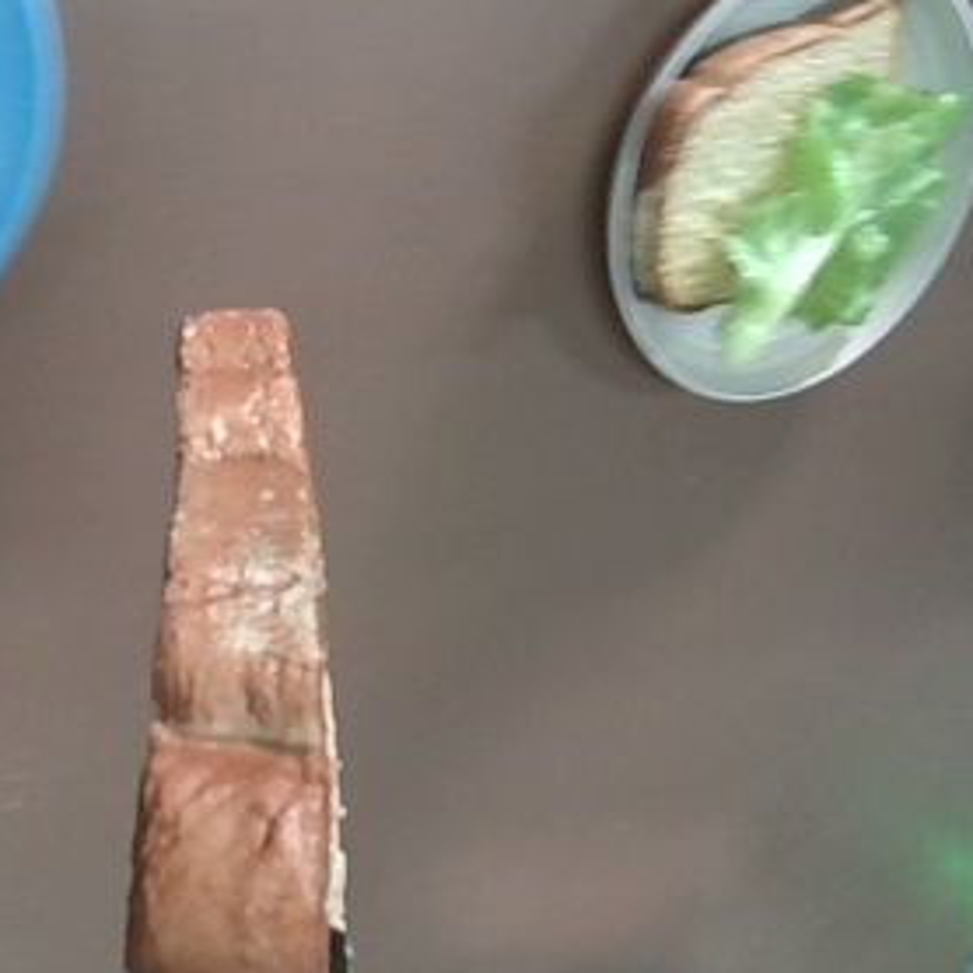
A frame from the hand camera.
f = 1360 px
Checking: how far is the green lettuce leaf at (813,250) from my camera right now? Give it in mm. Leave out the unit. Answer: 569
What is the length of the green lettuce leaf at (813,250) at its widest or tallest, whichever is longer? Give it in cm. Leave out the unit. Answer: 13.2
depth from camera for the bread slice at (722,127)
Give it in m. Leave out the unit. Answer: 0.523
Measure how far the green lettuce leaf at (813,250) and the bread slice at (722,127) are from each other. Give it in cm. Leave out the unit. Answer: 7.9
